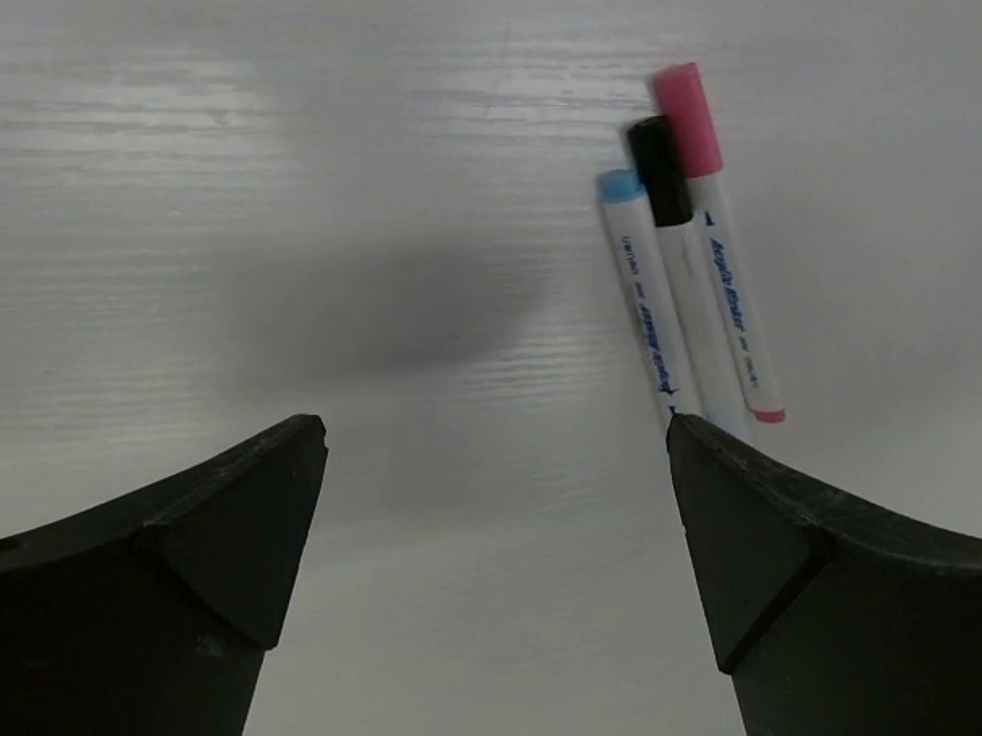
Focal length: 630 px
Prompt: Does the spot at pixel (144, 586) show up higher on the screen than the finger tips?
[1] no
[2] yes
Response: [1] no

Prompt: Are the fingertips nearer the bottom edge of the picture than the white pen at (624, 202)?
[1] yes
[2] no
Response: [1] yes

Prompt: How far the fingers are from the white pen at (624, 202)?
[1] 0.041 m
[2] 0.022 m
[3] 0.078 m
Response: [3] 0.078 m

